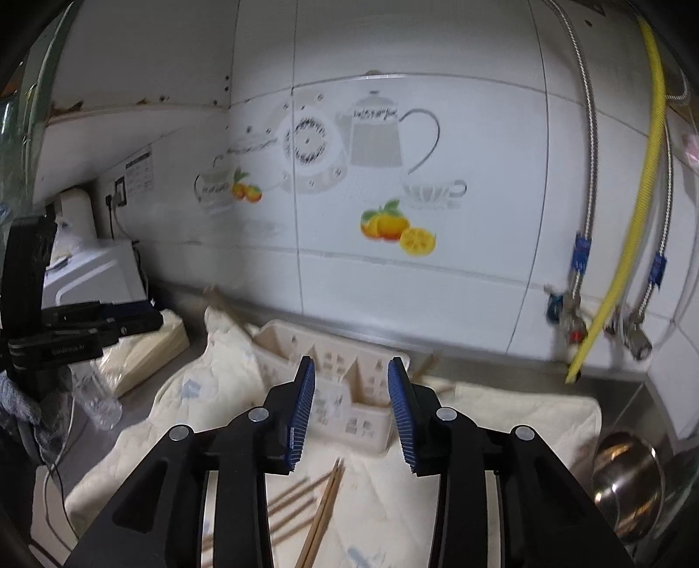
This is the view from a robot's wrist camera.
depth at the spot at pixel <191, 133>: 37.1 cm.
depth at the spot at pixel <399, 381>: 10.3 cm.
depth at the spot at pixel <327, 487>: 27.4 cm.
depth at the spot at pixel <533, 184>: 23.8 cm.
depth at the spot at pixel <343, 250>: 37.1 cm.
